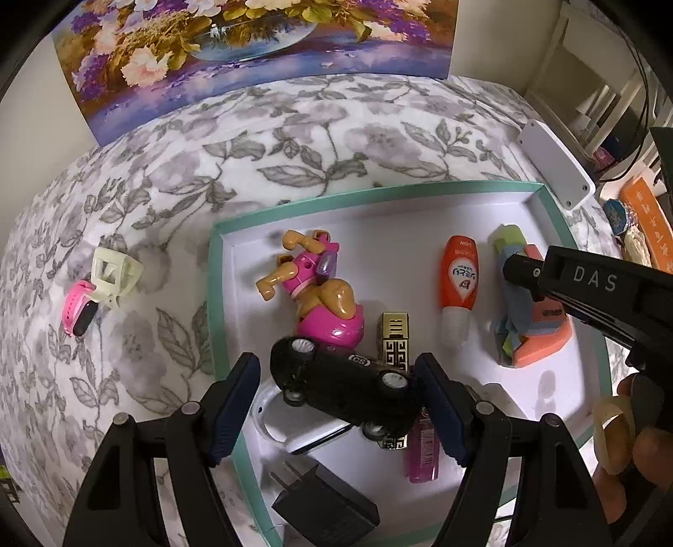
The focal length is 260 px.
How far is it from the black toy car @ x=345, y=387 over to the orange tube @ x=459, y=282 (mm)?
Roughly 104 mm.
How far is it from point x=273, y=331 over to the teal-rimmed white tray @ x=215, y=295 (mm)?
Roughly 45 mm.
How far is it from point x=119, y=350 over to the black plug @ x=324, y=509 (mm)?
Roughly 200 mm.
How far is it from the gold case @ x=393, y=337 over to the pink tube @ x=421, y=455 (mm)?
Roughly 77 mm.
